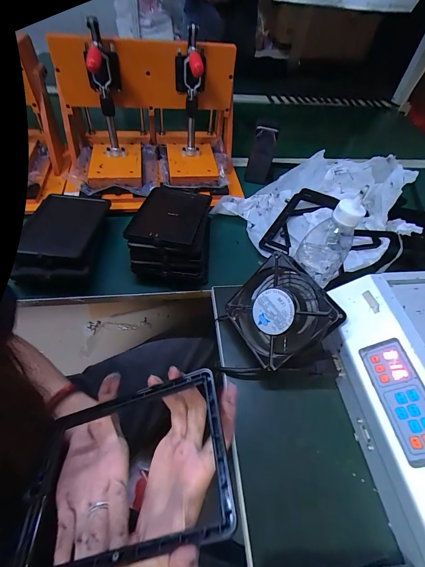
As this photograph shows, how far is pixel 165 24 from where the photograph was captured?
2.036 metres

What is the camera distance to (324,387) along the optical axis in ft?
1.276

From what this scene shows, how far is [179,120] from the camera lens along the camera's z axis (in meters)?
0.628

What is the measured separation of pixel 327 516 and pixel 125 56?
29.13 inches

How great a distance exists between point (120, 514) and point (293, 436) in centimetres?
21.3

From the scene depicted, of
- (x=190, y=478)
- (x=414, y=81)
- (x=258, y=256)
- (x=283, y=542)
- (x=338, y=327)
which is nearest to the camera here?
(x=190, y=478)

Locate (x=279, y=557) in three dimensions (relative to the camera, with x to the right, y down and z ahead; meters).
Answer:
(0.066, 0.268, 0.281)

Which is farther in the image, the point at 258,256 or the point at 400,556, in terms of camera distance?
the point at 258,256

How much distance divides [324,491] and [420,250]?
48.7cm

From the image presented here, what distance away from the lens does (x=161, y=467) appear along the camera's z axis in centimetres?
26.7

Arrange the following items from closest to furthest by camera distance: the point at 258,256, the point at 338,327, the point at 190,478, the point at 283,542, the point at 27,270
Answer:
the point at 190,478 → the point at 283,542 → the point at 338,327 → the point at 27,270 → the point at 258,256

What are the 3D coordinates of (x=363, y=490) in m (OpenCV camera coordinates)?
(0.170, 0.232, 0.323)

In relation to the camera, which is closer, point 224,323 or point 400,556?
point 400,556

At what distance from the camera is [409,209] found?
0.614 meters

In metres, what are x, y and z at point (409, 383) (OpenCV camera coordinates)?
(0.200, 0.101, 0.291)

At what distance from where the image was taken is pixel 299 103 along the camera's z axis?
1.088m

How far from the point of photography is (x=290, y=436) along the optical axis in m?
0.353

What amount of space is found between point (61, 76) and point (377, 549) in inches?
32.22

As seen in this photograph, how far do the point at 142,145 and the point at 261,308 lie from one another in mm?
503

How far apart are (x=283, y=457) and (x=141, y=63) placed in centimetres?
66.3

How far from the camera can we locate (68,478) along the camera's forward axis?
270 millimetres

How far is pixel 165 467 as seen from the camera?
26.4cm

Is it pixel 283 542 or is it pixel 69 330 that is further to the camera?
pixel 69 330
